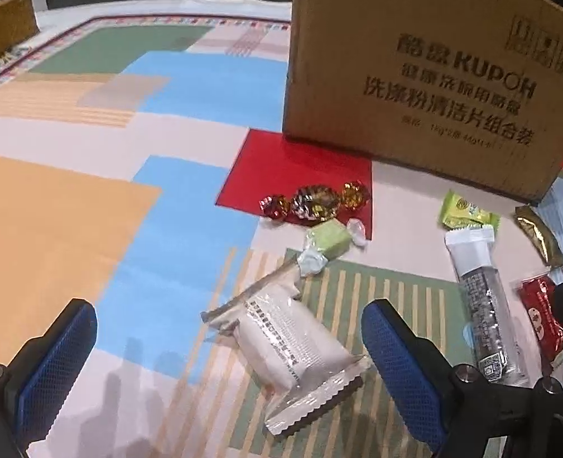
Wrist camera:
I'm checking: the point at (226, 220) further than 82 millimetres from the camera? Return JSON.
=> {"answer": true}
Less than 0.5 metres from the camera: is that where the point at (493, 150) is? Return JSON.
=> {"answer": true}
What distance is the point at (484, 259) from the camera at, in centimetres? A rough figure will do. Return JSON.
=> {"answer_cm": 18}
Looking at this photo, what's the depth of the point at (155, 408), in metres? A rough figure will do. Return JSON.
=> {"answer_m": 0.13}
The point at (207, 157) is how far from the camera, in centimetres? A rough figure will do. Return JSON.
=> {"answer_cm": 23}
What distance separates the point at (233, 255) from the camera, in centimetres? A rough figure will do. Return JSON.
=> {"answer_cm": 18}
